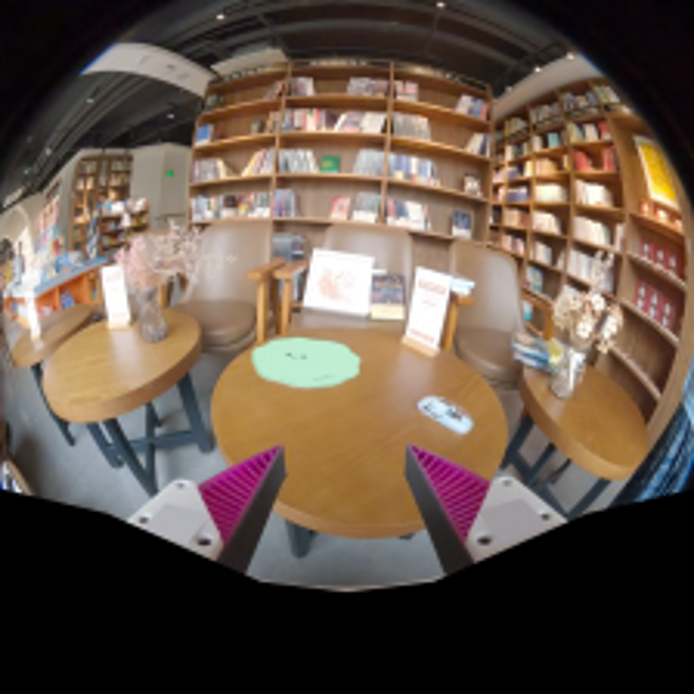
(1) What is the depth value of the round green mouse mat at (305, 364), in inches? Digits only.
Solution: 24.1
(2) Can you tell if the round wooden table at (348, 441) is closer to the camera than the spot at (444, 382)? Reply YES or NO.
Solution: YES
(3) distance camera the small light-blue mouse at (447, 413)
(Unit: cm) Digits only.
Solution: 46.9
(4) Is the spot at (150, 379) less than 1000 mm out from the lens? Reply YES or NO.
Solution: YES
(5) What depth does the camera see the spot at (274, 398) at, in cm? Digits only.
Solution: 49.3
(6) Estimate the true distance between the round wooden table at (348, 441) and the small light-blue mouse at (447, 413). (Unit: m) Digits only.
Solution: 0.194
